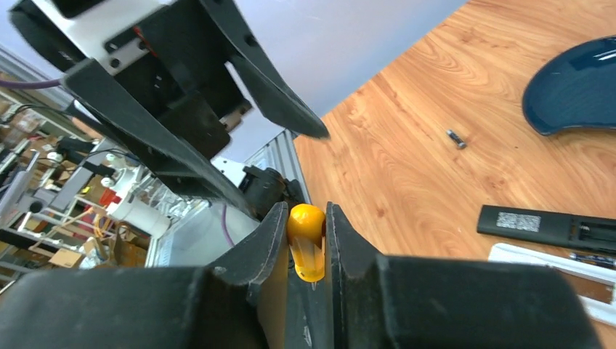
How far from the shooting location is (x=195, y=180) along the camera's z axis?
207 millimetres

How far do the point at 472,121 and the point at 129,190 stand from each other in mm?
903

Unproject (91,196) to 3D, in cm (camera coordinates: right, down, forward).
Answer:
(-202.1, 22.6, 293.1)

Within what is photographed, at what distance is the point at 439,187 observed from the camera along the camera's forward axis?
18.47 inches

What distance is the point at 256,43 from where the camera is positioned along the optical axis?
0.676 feet

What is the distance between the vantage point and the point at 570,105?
0.396 metres

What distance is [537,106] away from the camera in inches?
16.23

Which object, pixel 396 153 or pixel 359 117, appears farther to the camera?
pixel 359 117

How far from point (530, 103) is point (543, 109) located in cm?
1.7

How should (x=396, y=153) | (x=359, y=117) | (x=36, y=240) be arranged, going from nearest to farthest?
(x=396, y=153)
(x=359, y=117)
(x=36, y=240)

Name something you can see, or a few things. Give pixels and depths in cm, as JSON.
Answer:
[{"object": "orange-handled screwdriver", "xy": [306, 243], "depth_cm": 13.0}, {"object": "dark grey battery", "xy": [455, 138], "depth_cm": 48.7}, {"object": "black remote", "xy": [552, 227], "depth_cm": 33.8}]

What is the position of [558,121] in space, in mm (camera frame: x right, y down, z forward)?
(319, -65, 388)

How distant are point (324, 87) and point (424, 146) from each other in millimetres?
342

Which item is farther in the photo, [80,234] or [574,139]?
[80,234]

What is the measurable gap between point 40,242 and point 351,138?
3.652 m

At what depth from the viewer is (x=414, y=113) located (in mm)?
585

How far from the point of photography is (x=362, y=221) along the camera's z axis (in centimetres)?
52.5

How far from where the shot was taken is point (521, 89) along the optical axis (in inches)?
18.48
